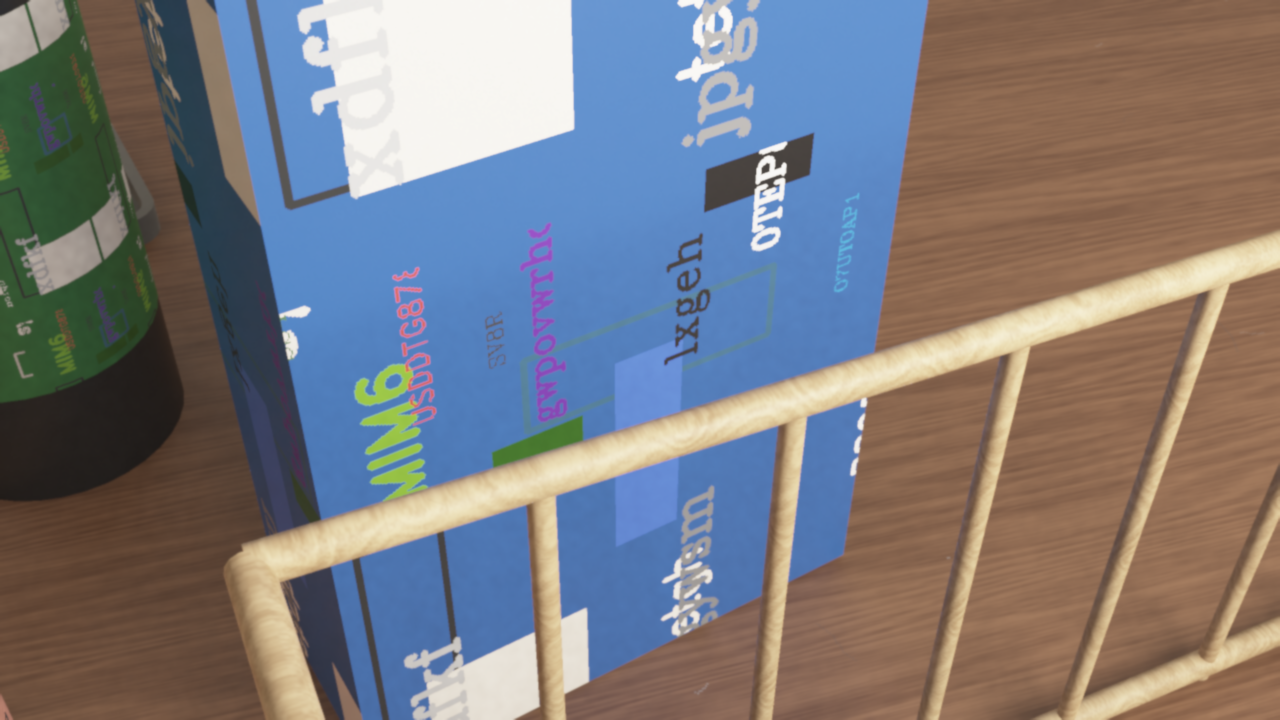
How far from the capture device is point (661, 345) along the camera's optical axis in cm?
30.8

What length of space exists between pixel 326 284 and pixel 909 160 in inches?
14.28

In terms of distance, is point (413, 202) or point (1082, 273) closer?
point (413, 202)

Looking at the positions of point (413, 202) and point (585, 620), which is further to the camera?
point (585, 620)

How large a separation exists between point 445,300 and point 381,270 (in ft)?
0.055

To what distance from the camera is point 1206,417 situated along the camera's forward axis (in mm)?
451

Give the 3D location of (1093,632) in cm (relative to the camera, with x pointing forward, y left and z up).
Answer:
(33.0, -10.7, -6.4)

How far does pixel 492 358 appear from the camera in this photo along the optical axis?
0.283 meters

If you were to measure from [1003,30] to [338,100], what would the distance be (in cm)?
48.7

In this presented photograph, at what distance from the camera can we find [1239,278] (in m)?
0.262

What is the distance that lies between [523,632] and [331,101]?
0.519 feet

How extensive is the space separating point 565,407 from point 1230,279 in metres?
0.135

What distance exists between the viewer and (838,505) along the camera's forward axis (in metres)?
0.387

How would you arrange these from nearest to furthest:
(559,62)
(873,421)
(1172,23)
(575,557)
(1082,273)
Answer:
(559,62)
(575,557)
(873,421)
(1082,273)
(1172,23)

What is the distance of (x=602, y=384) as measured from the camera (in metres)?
0.305

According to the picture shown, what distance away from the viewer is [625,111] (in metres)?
0.264

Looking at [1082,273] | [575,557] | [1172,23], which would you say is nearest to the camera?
[575,557]

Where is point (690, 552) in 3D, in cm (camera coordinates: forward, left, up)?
(36.1, -1.3, -5.0)

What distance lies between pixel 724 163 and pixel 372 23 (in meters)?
0.087

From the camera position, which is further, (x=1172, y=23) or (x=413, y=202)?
(x=1172, y=23)

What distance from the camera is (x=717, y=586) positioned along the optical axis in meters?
0.377

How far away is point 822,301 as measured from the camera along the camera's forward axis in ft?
1.085

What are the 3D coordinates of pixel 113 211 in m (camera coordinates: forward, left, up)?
(0.390, 0.147, 0.041)
